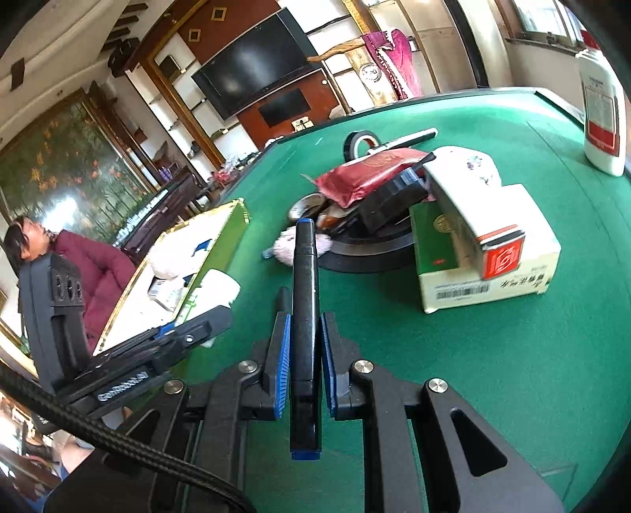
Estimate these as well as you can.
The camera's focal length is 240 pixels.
Prompt: The white carton at pixel [477, 213] — depth in mm? Digits only.
Response: 99

Prompt: The round black disc at pixel [367, 261] — depth in mm? Digits only.
Response: 213

Prompt: The dark red jacket at pixel [95, 272] — depth in mm? Digits only.
Response: 613

Prompt: The green-and-white box at pixel [437, 246] — depth in mm? Digits only.
Response: 133

Prompt: The black marker at pixel [305, 316] — depth in mm? Digits only.
Response: 110

